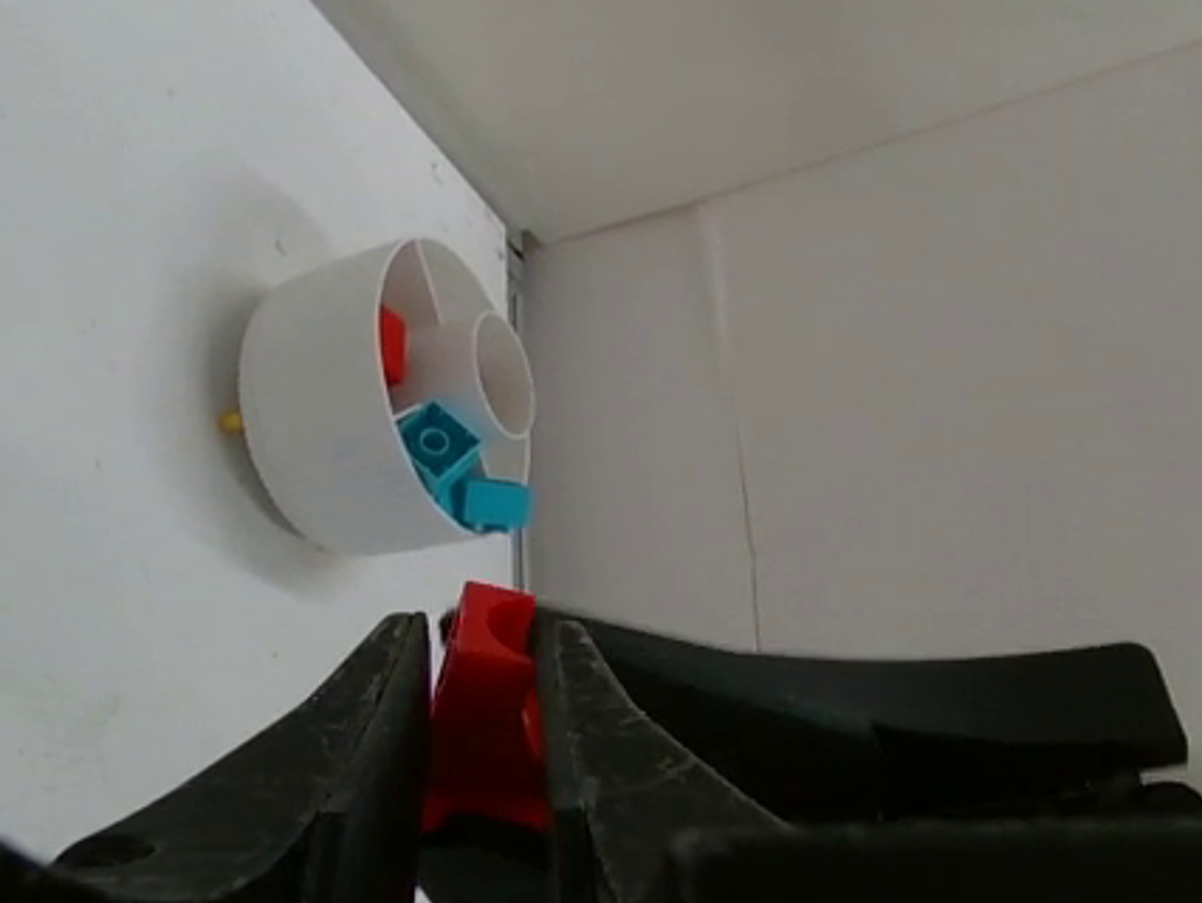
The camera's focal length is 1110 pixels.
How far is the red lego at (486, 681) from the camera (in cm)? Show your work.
Actual size: about 3.2 cm
Edges: (486, 585), (486, 816)
Apparent size = 816 - 585 = 231 px
Distance = focal length * actual size / apparent size = 1110 * 3.2 / 231 = 15.4 cm
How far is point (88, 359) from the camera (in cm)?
44.7
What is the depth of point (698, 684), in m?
0.165
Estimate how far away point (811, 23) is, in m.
0.730
